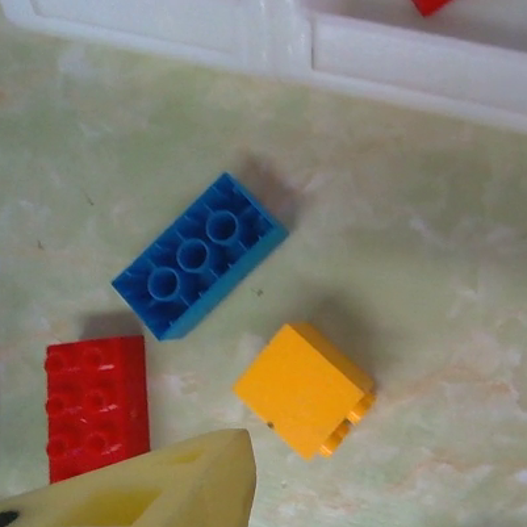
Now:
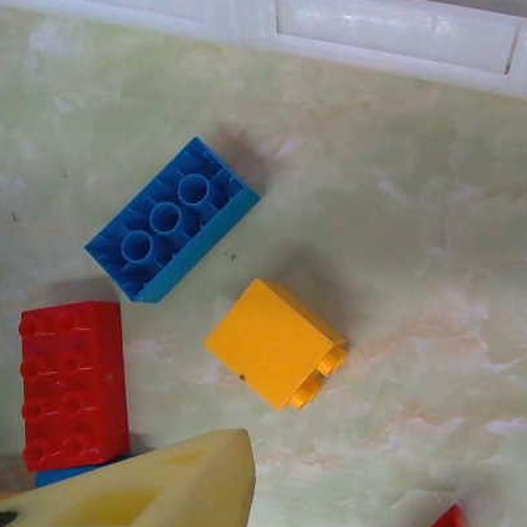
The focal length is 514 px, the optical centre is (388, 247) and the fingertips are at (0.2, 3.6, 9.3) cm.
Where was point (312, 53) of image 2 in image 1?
[345, 88]
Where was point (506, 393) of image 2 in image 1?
out of view
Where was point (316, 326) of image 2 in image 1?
[346, 374]
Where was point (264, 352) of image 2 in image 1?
[293, 398]
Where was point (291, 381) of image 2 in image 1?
[319, 429]
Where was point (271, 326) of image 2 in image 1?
[300, 372]
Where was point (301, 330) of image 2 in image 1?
[331, 378]
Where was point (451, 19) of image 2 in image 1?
[493, 61]
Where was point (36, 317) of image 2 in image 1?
[61, 352]
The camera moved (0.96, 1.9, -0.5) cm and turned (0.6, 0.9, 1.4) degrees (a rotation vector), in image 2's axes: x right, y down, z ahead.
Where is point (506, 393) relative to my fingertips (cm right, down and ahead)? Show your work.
In image 1: out of view, so can't triangulate
Depth ≈ 20.7 cm
Right of the camera = (x - centre x) · depth / focal length = (506 - 388) · 20.7 / 514 = 4.8 cm
Down from the camera = (y - centre y) · depth / focal length = (393 - 247) · 20.7 / 514 = 5.9 cm
From the fingertips = (right, down, depth) - fingertips = (4.8, 5.9, 20.7) - (0.2, 3.6, 9.3) = (4.6, 2.3, 11.4) cm
Between the fingers? no
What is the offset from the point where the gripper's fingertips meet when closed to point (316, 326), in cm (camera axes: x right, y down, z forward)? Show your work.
In image 1: (346, 374)
Lens distortion: small
With the camera's turn undone = (346, 374) rotated by (-0.6, -0.9, -1.4) degrees = (341, 381)
Shift in y = 381 - 326 = 55 px
Pixels from centre = 381 - 247 = 134 px
Depth = (focal length · move down - pixels from centre · move ahead) / shift = (514 · 1.9 - 134 · (-0.5)) / 55 = (976.6 - (-67)) / 55 = 1043.6 / 55 = 19.0 cm
Right of the camera = (x - centre x) · depth / focal length = (316 - 388) · 19.0 / 514 = -2.7 cm
Down from the camera = (y - centre y) · depth / focal length = (326 - 247) · 19.0 / 514 = 2.9 cm
From the fingertips = (right, down, depth) - fingertips = (-2.7, 2.9, 19.0) - (0.2, 3.6, 9.3) = (-2.9, -0.7, 9.7) cm
Between the fingers? no
